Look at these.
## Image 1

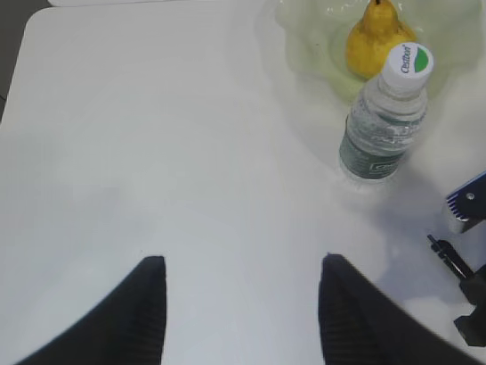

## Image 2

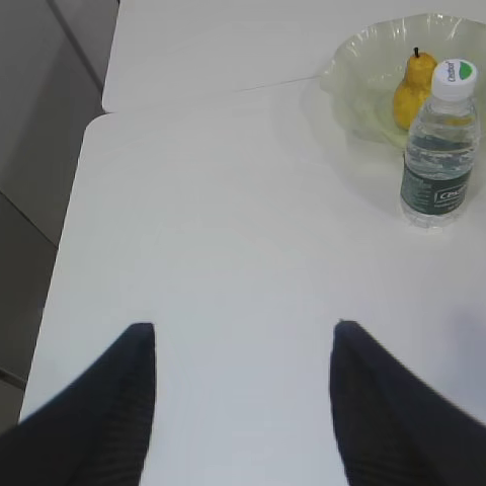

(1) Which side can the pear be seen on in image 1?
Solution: right
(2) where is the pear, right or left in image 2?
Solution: right
